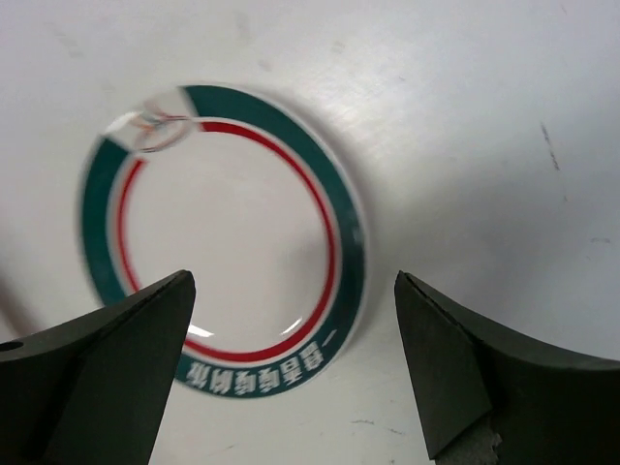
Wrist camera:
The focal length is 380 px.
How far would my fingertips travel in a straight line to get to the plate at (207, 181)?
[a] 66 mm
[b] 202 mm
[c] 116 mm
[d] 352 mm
c
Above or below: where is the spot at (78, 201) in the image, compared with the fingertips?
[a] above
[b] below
a
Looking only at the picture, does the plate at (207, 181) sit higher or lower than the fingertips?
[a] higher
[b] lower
a
